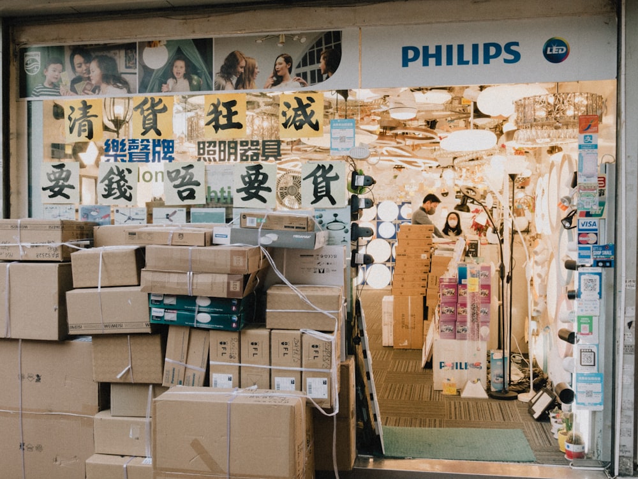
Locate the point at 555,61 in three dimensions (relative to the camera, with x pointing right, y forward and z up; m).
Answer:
(1.52, 3.41, 1.14)

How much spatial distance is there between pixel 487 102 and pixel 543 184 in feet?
5.39

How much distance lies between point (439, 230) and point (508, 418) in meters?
4.37

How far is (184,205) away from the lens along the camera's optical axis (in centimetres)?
377

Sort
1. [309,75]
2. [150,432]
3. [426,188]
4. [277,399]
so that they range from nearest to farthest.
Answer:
1. [277,399]
2. [150,432]
3. [309,75]
4. [426,188]

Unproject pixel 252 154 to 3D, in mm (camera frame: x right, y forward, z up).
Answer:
(-464, 3686, 593)

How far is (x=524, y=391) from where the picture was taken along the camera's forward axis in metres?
5.08

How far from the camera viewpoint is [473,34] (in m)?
3.47

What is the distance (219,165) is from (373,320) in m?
5.64

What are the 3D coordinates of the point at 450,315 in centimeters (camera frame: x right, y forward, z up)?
(131, 527, -76)

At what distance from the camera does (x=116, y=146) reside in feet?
12.6

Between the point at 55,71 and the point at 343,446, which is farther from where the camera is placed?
the point at 55,71

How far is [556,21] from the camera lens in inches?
134

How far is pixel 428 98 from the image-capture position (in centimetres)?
473

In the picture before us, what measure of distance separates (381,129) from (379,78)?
8.54ft

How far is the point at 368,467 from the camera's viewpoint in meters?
3.39

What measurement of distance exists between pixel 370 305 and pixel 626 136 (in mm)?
7326

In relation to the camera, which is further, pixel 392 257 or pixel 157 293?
pixel 392 257

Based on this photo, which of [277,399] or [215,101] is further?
[215,101]

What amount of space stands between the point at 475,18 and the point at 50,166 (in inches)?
125

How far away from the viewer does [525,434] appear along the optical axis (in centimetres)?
404

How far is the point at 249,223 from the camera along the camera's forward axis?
3.02 meters

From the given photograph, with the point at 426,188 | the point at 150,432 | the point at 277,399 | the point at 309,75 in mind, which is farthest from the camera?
the point at 426,188
